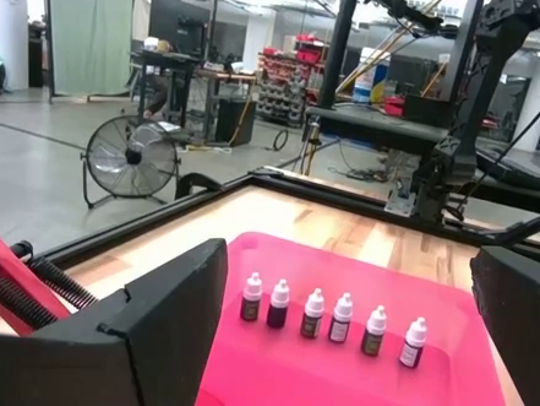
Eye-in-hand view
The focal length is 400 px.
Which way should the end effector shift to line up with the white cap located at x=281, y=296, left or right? Looks like left.
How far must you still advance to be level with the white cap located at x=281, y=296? That'd be 10.3 in.
